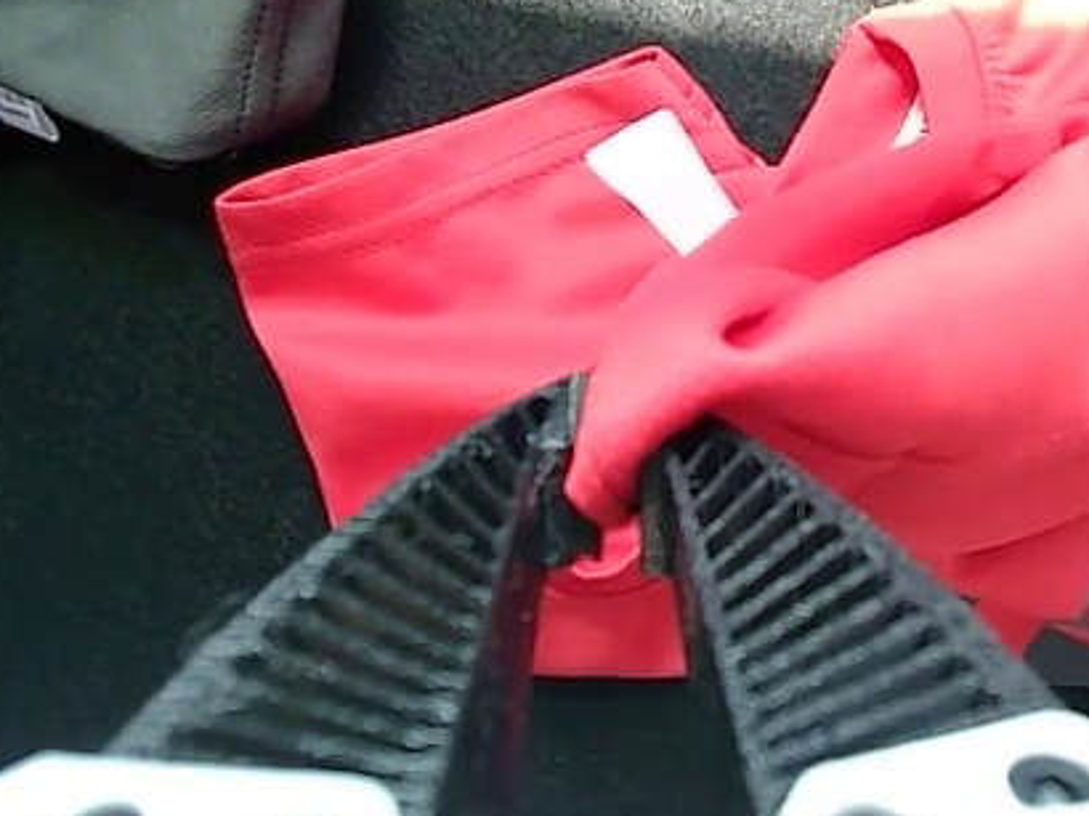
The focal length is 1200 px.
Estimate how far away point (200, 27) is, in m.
0.236
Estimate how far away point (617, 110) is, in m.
0.247
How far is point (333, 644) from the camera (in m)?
0.091
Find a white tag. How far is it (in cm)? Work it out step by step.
Pixel: (649, 160)
Endpoints: (634, 204), (702, 159)
Size in pixels = √((702 − 634)² + (204 − 159)²) = 82 px
Actual size ≈ 1.7 cm
Distance from the camera = focal length × actual size / size in pixels = 1200 × 1.7 / 82 = 24.9 cm
